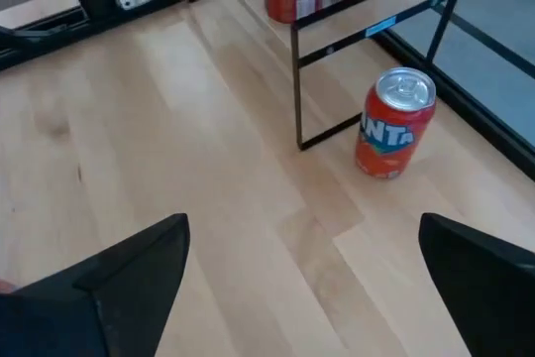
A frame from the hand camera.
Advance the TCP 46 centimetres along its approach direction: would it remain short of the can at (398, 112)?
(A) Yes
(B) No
(B) No
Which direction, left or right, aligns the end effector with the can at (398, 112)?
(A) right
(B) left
(A) right
